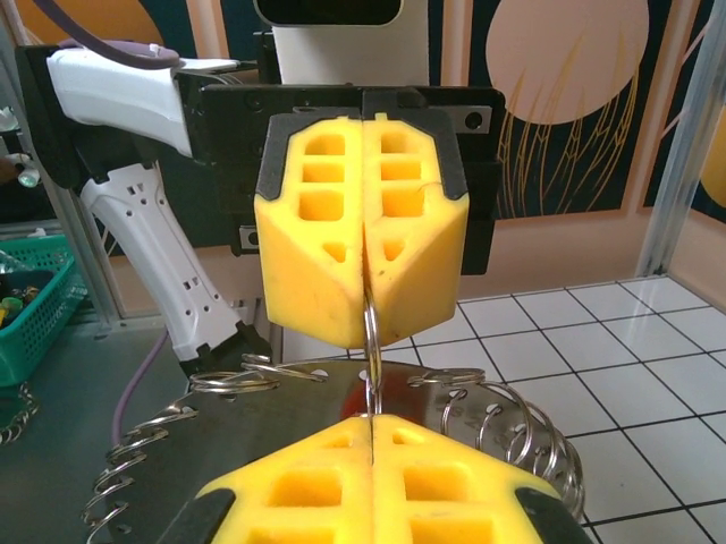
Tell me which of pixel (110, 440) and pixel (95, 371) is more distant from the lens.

Pixel (95, 371)

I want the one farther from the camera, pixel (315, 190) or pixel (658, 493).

Pixel (658, 493)

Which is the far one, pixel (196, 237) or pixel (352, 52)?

Pixel (196, 237)

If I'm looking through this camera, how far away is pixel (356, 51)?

About 15.0 centimeters

